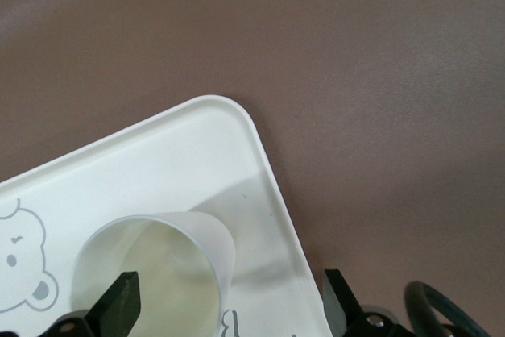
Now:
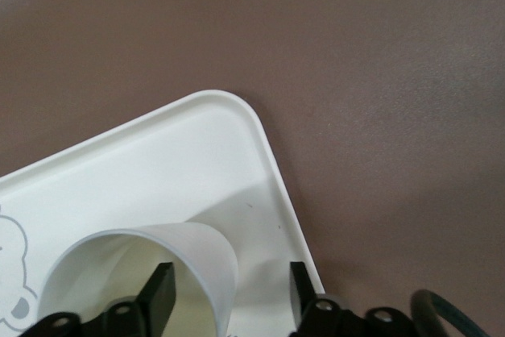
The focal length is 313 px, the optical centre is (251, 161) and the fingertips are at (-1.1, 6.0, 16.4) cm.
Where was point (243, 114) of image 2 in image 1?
[238, 116]
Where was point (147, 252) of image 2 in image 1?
[160, 234]
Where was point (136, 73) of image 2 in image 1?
[141, 80]
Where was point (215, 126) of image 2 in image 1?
[213, 126]
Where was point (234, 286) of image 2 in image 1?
[232, 266]
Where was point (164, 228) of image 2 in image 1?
[172, 215]
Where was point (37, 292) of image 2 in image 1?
[56, 276]
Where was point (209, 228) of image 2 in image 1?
[209, 216]
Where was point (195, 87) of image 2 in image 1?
[195, 92]
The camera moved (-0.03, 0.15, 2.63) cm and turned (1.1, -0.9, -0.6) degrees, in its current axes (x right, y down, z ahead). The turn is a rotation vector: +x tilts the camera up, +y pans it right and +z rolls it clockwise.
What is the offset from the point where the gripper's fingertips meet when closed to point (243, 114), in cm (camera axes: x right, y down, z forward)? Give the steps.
In image 1: (238, 116)
Lens distortion: small
Corrected for the turn = (238, 116) rotated by (-1.1, 0.9, 0.6) degrees = (243, 122)
Shift in y = 122 − 114 = 8 px, too small to triangulate
Estimated depth ≈ 19.4 cm
Right of the camera = (x − centre x) × depth ÷ focal length = (243 − 251) × 19.4 ÷ 313 = -0.5 cm
Down from the camera = (y − centre y) × depth ÷ focal length = (114 − 161) × 19.4 ÷ 313 = -2.9 cm
From the fingertips = (right, down, depth) − fingertips = (-0.5, -2.9, 19.4) − (-1.1, 6.0, 16.4) = (0.6, -8.9, 3.0) cm
If I closed now, would that point be between the fingertips? no
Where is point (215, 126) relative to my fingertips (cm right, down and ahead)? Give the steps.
In image 1: (213, 126)
Lens distortion: small
Corrected for the turn = (213, 126) rotated by (-1.1, 0.9, 0.6) degrees = (218, 132)
Shift in y = 132 − 126 = 6 px, too small to triangulate
Estimated depth ≈ 19.8 cm
Right of the camera = (x − centre x) × depth ÷ focal length = (215 − 251) × 19.8 ÷ 313 = -2.3 cm
Down from the camera = (y − centre y) × depth ÷ focal length = (126 − 161) × 19.8 ÷ 313 = -2.2 cm
From the fingertips = (right, down, depth) − fingertips = (-2.3, -2.2, 19.8) − (-1.1, 6.0, 16.4) = (-1.2, -8.2, 3.4) cm
If I closed now, would that point be between the fingertips? no
